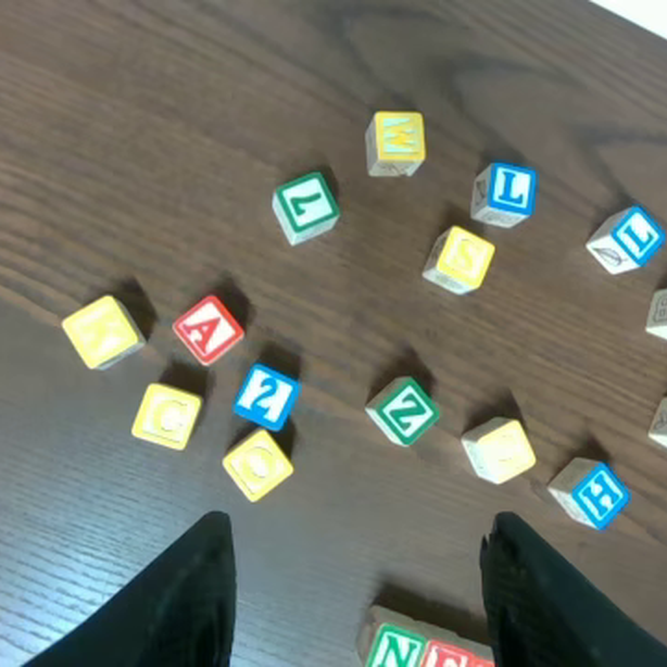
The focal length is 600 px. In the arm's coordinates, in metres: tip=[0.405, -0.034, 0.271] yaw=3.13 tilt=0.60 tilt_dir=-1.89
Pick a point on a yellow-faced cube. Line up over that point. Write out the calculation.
Yellow-faced cube: pixel (258, 464)
Going straight down, the gripper lands at: (260, 441)
Error right in the picture ≈ 0.000 m
Error up in the picture ≈ -0.013 m
Picture right, in the arm's axes = (cos(yaw), sin(yaw)) = (cos(3.13), sin(3.13)) = (-1.000, 0.012)
Picture up, in the arm's axes = (-sin(yaw), cos(yaw)) = (-0.012, -1.000)
Move = error right × picture right + error up × picture up = 0.000 × (-1.000, 0.012) + (-0.013) × (-0.012, -1.000) = (0.000, 0.013) m
Goal = tip + move = (0.405, -0.034) + (0.000, 0.013) = (0.405, -0.021) m
Length of the move = √(0.000² + 0.013²) = 0.013 m
Lined up before moving (within 0.02 m)? 0.013 < 0.02, so yes
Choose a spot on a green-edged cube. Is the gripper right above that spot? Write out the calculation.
Green-edged cube: pixel (306, 212)
Going straight down, the gripper lands at: (260, 441)
Error right in the picture ≈ 0.023 m
Error up in the picture ≈ 0.132 m
Picture right, in the arm's axes = (cos(yaw), sin(yaw)) = (cos(3.13), sin(3.13)) = (-1.000, 0.012)
Picture up, in the arm's axes = (-sin(yaw), cos(yaw)) = (-0.012, -1.000)
Move = error right × picture right + error up × picture up = 0.023 × (-1.000, 0.012) + 0.132 × (-0.012, -1.000) = (-0.025, -0.132) m
Goal = tip + move = (0.405, -0.034) + (-0.025, -0.132) = (0.380, -0.166) m
Length of the move = √((-0.025)² + (-0.132)²) = 0.134 m
Lined up (within 0.02 m)? 0.134 ≥ 0.02, so no
